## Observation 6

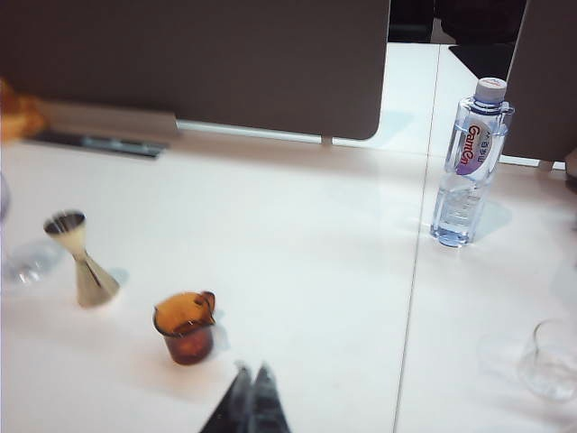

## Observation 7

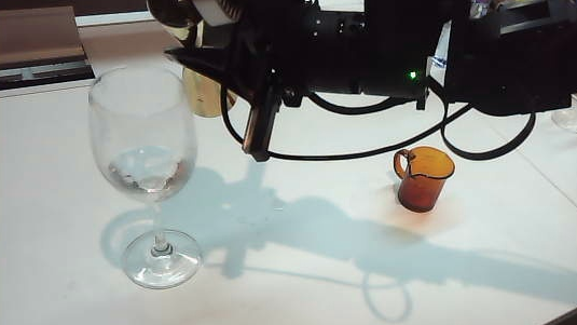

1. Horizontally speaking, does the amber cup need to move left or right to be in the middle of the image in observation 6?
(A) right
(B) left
(A) right
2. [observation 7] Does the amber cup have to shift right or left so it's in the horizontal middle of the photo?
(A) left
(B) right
(A) left
